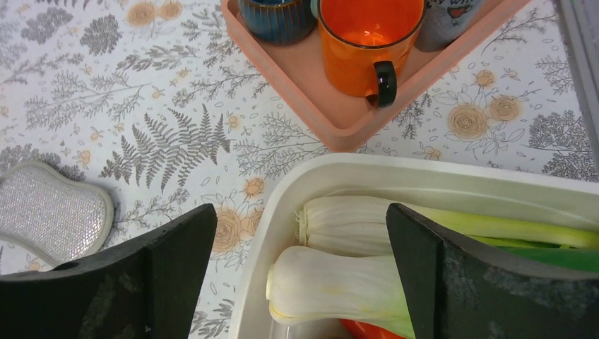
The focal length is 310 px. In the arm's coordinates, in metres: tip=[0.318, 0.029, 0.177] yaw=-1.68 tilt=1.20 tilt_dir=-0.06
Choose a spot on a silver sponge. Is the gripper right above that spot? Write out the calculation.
Silver sponge: at (49, 208)
Where the gripper would land: (318, 237)
Gap right in the image ≈ -0.293 m
Gap up in the image ≈ 0.037 m
Image right, in the arm's axes = (cos(yaw), sin(yaw)) = (cos(-1.68), sin(-1.68)) = (-0.109, -0.994)
Image up, in the arm's axes = (-sin(yaw), cos(yaw)) = (0.994, -0.109)
Move = gap right * image right + gap up * image up = -0.293 * (-0.109, -0.994) + 0.037 * (0.994, -0.109) = (0.069, 0.287) m
Goal = tip + move = (0.318, 0.029) + (0.069, 0.287) = (0.387, 0.316) m
Distance to move = sqrt(0.069^2 + 0.287^2) = 0.295 m
Lined up (within 0.02 m)? 0.295 >= 0.02, so no
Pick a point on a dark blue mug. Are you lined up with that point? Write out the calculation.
Dark blue mug: at (277, 18)
Where the gripper would land: (318, 237)
Gap right in the image ≈ -0.036 m
Gap up in the image ≈ 0.214 m
Image right, in the arm's axes = (cos(yaw), sin(yaw)) = (cos(-1.68), sin(-1.68)) = (-0.109, -0.994)
Image up, in the arm's axes = (-sin(yaw), cos(yaw)) = (0.994, -0.109)
Move = gap right * image right + gap up * image up = -0.036 * (-0.109, -0.994) + 0.214 * (0.994, -0.109) = (0.217, 0.012) m
Goal = tip + move = (0.318, 0.029) + (0.217, 0.012) = (0.535, 0.041) m
Distance to move = sqrt(0.217^2 + 0.012^2) = 0.217 m
Lined up (within 0.02 m)? 0.217 >= 0.02, so no
